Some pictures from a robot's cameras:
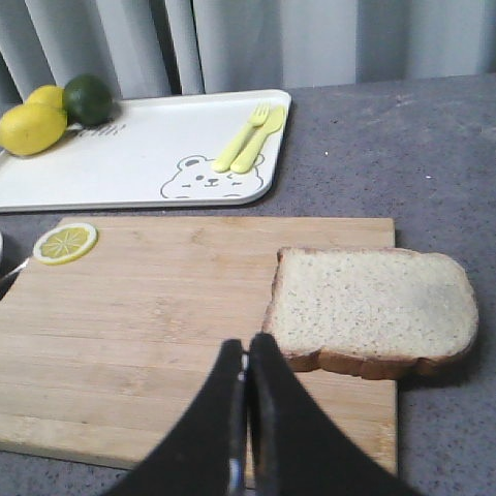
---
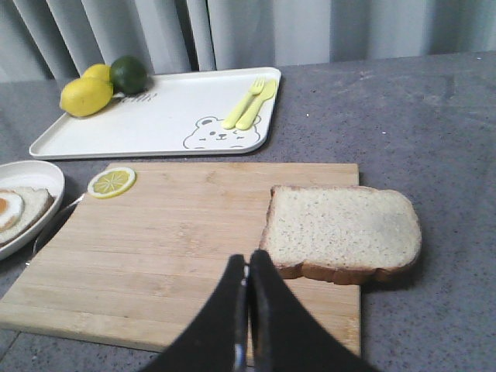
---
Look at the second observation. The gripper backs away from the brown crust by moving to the left.
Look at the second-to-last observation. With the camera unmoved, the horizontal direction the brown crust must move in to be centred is left.
